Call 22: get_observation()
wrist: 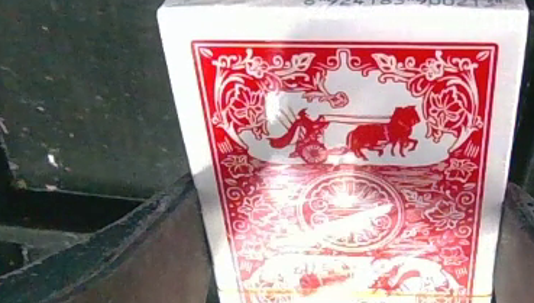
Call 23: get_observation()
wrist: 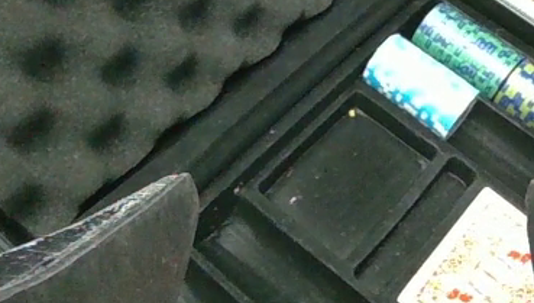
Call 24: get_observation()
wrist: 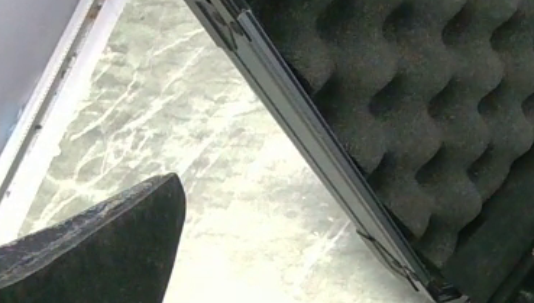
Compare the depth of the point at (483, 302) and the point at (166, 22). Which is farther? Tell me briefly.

The point at (166, 22), it's more distant.

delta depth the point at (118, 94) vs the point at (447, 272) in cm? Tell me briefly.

Something like 14.6 cm.

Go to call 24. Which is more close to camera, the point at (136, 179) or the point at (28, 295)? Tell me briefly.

The point at (28, 295), I think.

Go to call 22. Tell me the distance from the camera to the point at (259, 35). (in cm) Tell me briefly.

Close to 11.0 cm.

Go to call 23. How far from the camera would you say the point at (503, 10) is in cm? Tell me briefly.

Estimated at 40.5 cm.

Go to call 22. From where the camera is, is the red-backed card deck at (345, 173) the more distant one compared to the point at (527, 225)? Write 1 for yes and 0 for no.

1

